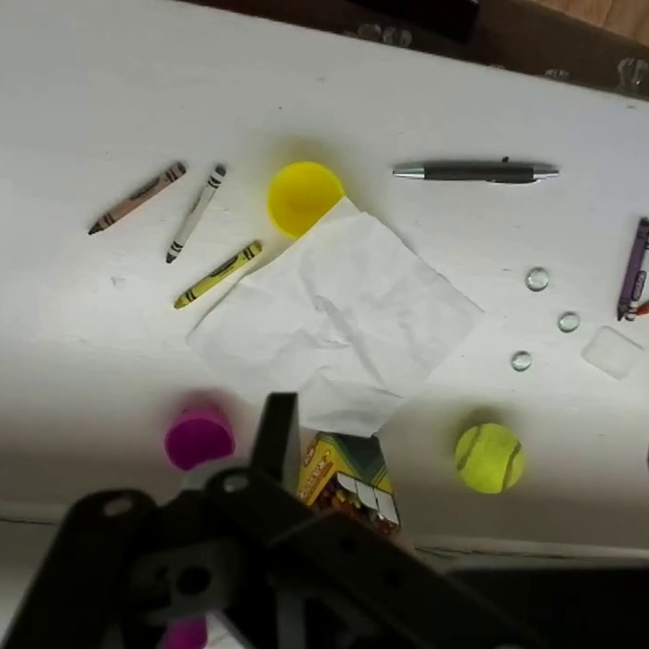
**What gripper opening do I need for the tennis ball at pixel (489, 459)? Answer in mm. Roughly is fine. Number only.**
65

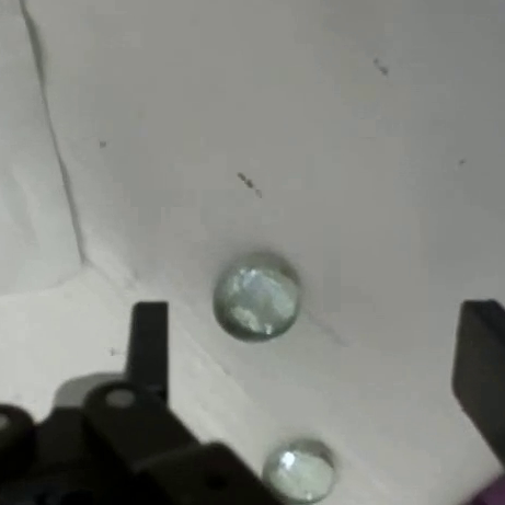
**What gripper opening do I need for the larger-looking bead at pixel (257, 296)? Answer in mm. Roughly is fine. Number only.**
22

